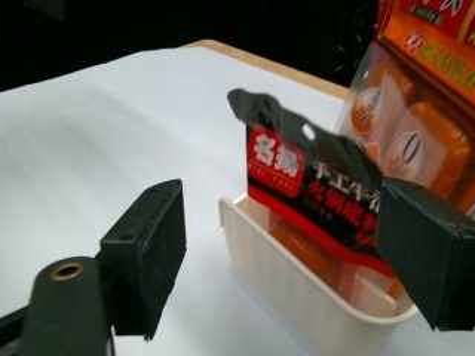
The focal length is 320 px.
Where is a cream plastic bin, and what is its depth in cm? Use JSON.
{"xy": [343, 330], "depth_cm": 17.3}
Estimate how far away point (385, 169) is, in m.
0.21
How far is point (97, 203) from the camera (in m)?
0.33
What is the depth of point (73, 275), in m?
0.06
